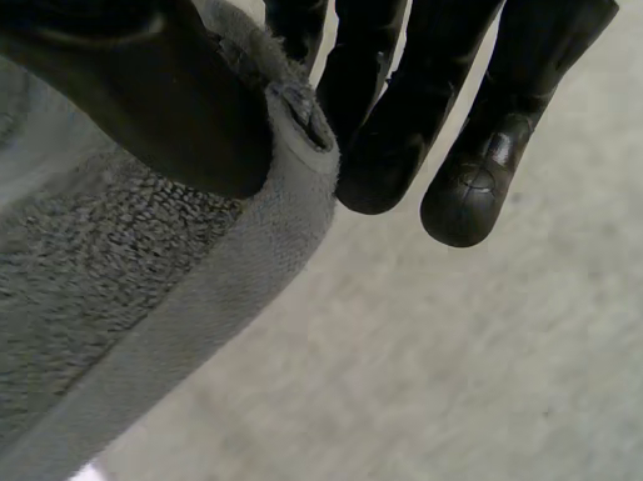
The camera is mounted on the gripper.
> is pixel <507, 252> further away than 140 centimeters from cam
no
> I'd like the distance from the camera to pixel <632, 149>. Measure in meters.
The depth is 0.568 meters.
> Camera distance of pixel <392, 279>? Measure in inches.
It's roughly 22.7 inches from the lens.
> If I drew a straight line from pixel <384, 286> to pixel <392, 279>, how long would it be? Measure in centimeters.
1.2 centimeters or so.
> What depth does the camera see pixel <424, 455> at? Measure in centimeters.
About 55.5 centimeters.
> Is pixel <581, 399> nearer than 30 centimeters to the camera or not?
no
